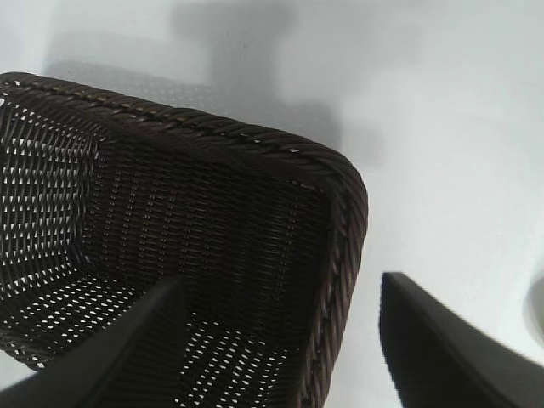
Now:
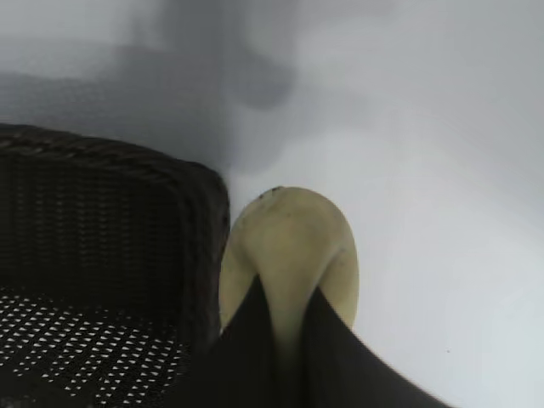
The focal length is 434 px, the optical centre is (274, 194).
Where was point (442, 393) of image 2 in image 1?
out of view
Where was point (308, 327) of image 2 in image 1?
on the gripper
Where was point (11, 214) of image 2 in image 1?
[123, 206]
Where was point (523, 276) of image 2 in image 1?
out of view
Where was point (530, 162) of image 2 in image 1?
out of view
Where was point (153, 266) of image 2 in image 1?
[256, 272]
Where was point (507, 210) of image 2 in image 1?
out of view
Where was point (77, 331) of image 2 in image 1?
hidden
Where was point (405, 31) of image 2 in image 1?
out of view
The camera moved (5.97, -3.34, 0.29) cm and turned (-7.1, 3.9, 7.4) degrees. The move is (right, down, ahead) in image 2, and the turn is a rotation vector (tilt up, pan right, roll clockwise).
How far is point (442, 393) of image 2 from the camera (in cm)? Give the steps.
In image 1: out of view, so can't triangulate
Estimated depth: about 29.0 cm
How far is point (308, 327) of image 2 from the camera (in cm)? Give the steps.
In image 1: it moves with the camera, so can't triangulate
Estimated depth: about 8.8 cm
